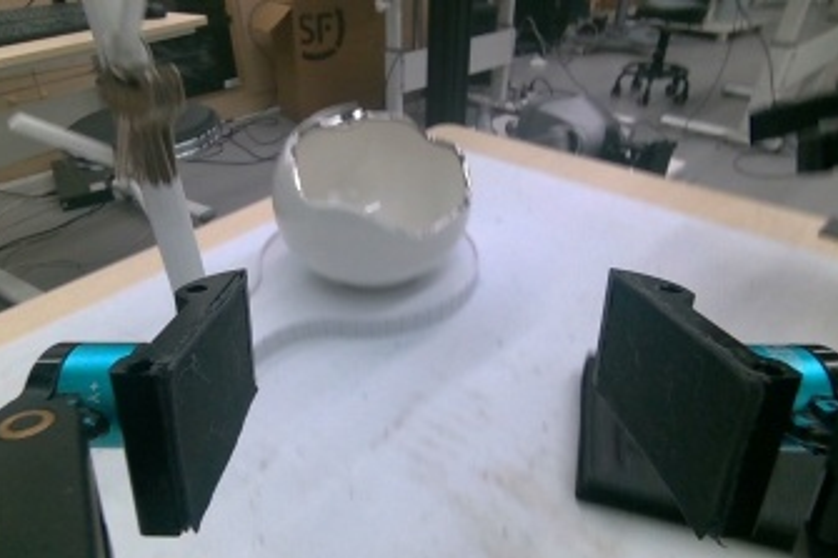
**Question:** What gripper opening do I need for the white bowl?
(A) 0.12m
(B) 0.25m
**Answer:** A

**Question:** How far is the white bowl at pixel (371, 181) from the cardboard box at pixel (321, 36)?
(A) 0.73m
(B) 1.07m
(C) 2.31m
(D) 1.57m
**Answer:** C

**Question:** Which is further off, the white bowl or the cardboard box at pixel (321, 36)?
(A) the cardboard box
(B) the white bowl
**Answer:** A

